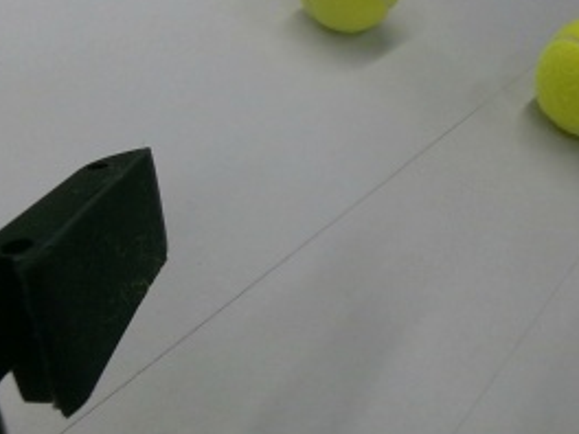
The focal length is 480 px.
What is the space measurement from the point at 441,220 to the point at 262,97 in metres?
0.12

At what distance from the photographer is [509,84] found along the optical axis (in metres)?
0.29

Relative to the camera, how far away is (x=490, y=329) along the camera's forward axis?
0.612ft

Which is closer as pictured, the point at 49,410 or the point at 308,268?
the point at 49,410

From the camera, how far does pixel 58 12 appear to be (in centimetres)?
29.6

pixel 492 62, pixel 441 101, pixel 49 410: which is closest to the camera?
pixel 49 410

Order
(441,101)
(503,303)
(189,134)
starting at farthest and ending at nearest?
(441,101)
(189,134)
(503,303)

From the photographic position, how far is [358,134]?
24.9 cm

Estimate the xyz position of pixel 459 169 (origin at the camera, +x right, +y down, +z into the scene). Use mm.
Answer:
(89, -25, 239)

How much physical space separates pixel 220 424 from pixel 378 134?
0.16 m

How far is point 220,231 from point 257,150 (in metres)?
0.05

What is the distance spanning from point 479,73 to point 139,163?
0.26 meters

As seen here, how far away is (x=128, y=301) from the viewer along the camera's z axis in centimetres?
8.7

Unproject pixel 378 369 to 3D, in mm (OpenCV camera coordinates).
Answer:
(33, 57, 175)

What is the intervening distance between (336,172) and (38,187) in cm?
13.2

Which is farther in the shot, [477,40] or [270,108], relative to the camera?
[477,40]

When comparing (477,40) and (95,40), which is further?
(477,40)

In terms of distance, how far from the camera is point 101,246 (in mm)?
80

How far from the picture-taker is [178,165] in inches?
8.99

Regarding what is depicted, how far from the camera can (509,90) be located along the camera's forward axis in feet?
0.93

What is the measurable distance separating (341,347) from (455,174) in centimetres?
11.3

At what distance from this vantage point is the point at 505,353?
0.593 ft

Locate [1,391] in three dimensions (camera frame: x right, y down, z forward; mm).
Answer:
(-93, 57, 165)
